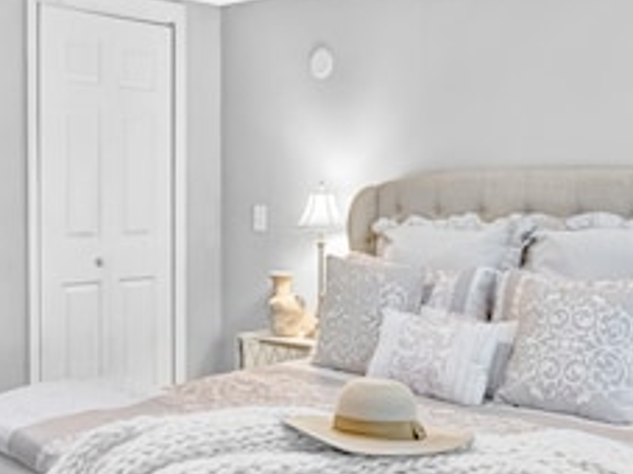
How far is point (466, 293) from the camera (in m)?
3.494
